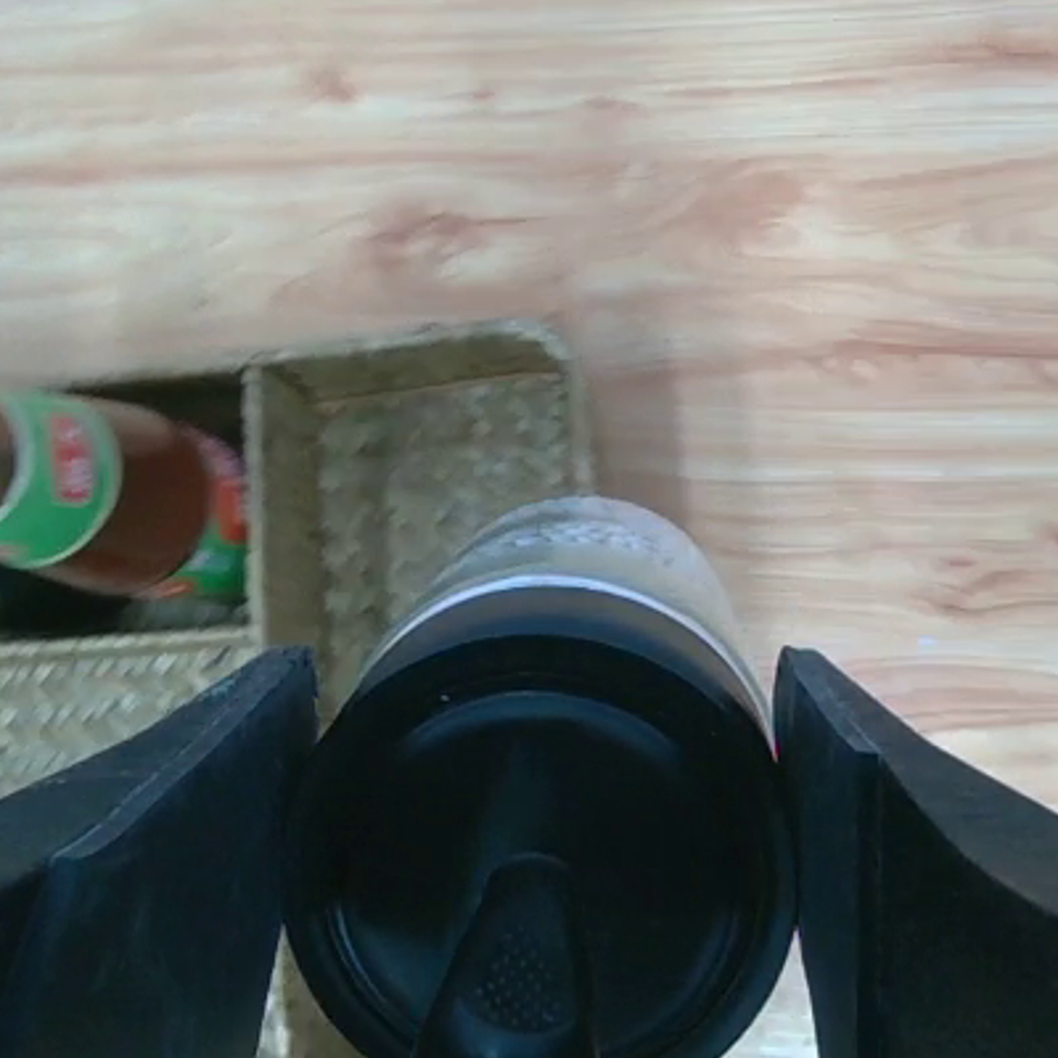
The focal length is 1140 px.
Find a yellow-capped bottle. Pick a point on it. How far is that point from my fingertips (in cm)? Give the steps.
Where the fingertips would meet: at (544, 672), depth ≈ 14.9 cm
Yellow-capped bottle: at (59, 482), depth ≈ 26.1 cm
Ahead = object depth - fingertip depth = 26.1 - 14.9 = 11.2 cm
Right of the fingertips ≈ -11.7 cm
Down from the fingertips ≈ -2.9 cm
Total distance = √(ahead² + right² + down²) = √(11.2² + (-11.7)² + (-2.9)²) = 16.5 cm
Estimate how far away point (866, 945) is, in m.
0.099
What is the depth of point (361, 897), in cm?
12.9
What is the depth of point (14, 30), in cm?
44.3
